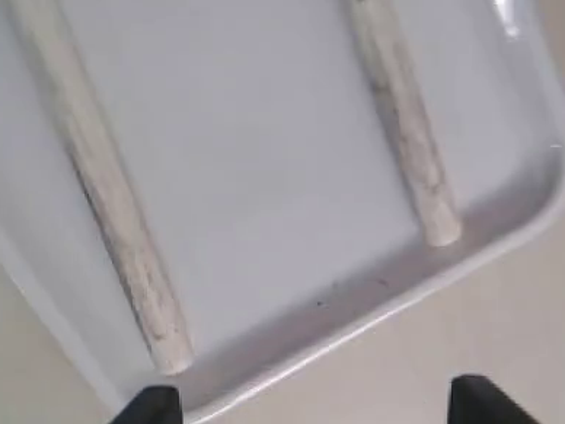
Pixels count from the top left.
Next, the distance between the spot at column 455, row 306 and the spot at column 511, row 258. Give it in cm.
approx 2.9 cm
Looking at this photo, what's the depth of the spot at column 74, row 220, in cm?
I'd say 25.0 cm.
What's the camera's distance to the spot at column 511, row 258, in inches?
It's 11.0 in away.
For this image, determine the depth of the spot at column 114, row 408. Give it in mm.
It's roughly 267 mm from the lens.
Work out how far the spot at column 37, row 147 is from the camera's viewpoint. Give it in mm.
242 mm.
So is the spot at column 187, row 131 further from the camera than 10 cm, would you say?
yes
